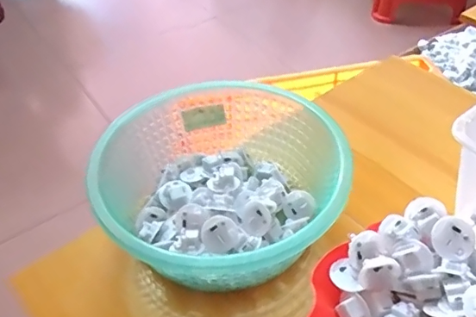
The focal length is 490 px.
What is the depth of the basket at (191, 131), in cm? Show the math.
Opposite edges: (84, 182), (352, 182)
Physical size ≈ 26.5 cm
Apparent size = 352 - 84 = 268 px
Distance from the camera = focal length · physical size / apparent size = 490 · 26.5 / 268 = 48.5 cm
